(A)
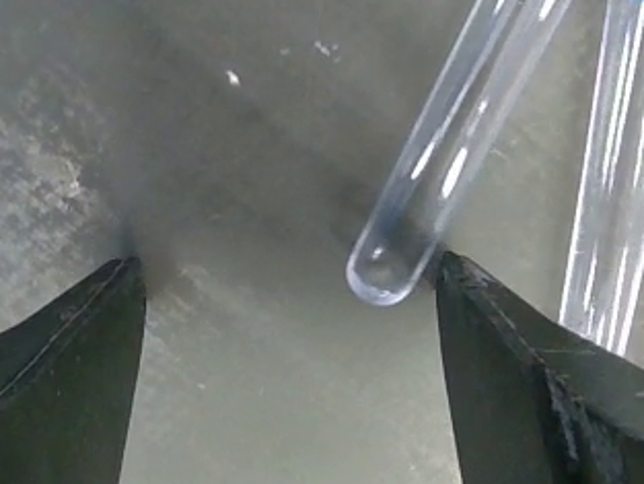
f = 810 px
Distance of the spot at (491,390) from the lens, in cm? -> 11.0
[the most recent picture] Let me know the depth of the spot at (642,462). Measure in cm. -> 6.4
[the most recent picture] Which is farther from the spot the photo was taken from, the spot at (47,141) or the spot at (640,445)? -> spot at (47,141)
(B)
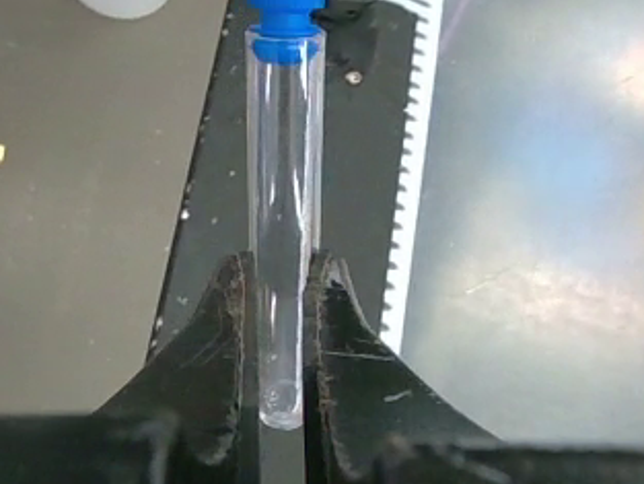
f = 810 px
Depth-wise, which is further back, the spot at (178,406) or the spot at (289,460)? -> spot at (289,460)
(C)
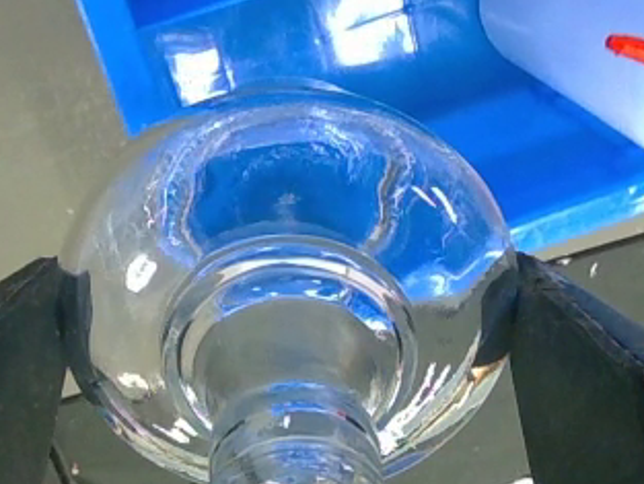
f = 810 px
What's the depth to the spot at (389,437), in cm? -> 13.3
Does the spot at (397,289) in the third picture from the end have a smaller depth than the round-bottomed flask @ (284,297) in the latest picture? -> No
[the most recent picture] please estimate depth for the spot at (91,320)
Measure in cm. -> 12.8
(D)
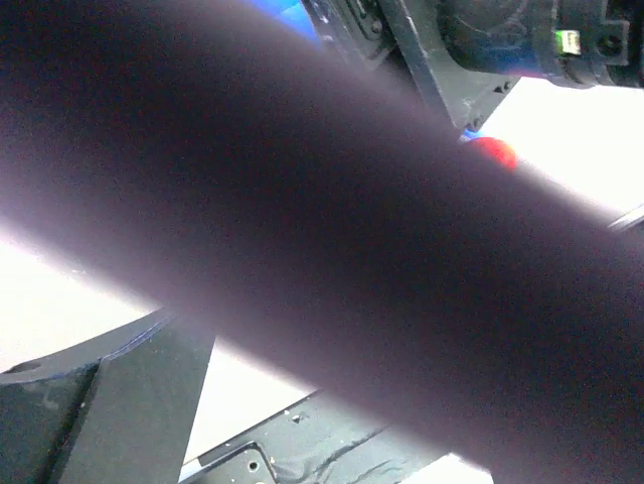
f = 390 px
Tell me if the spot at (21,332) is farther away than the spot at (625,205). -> No
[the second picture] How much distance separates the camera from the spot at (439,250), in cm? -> 45.4
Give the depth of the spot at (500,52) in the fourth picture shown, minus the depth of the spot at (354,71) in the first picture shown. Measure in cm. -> -2.1
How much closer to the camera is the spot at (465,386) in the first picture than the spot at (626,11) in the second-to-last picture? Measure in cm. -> 8.3
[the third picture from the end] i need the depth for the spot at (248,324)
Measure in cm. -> 11.0
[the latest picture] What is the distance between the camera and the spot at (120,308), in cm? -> 32.5
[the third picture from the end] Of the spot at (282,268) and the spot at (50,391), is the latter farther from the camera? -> Yes
